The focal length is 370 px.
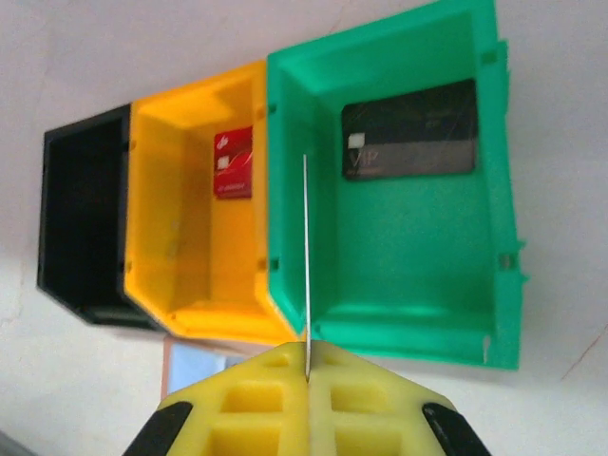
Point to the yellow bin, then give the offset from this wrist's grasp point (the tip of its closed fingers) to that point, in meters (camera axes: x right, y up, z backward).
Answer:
[180,237], offset (-0.095, 0.026, -0.196)

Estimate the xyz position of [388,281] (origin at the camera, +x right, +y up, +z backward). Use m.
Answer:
(0.057, -0.036, -0.250)

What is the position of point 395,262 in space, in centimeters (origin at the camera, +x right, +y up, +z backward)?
(6.2, -2.3, -24.8)

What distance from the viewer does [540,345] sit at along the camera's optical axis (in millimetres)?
209

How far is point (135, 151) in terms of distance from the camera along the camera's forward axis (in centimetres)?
26.7

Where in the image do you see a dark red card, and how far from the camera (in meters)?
(234, 161), 0.302 meters

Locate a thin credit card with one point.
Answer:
(306, 256)

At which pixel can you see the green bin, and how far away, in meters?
[399,275], 0.246 meters

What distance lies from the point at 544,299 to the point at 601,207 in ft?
0.190

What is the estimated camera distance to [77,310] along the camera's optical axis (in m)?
0.339

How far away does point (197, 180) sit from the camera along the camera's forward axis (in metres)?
0.304

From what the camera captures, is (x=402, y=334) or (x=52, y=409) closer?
(x=402, y=334)

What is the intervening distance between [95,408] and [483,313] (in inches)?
15.62

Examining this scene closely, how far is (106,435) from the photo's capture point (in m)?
0.383

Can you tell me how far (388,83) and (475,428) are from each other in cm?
21.5

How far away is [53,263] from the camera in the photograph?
1.066 ft

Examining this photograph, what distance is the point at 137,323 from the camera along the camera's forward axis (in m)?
0.316

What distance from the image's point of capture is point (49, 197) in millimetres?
324

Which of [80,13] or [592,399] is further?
[80,13]

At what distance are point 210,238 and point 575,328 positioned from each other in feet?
0.848

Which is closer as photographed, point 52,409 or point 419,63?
point 419,63
